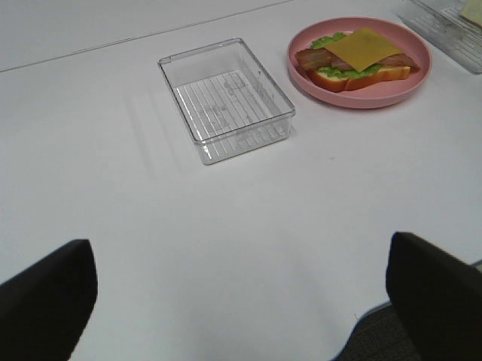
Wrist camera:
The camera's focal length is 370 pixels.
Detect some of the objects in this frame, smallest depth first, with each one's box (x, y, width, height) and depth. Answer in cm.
pink plate: [288, 17, 144, 91]; 53.6 cm
bread slice: [306, 65, 104, 28]; 54.2 cm
green lettuce leaf: [317, 64, 66, 15]; 54.2 cm
clear plastic basket: [158, 38, 136, 127]; 54.4 cm
bacon slice: [295, 48, 124, 23]; 55.1 cm
yellow cheese slice: [325, 28, 79, 43]; 55.7 cm
green lettuce leaf: [310, 32, 36, 17]; 58.7 cm
clear plastic basket: [394, 0, 88, 74]; 59.3 cm

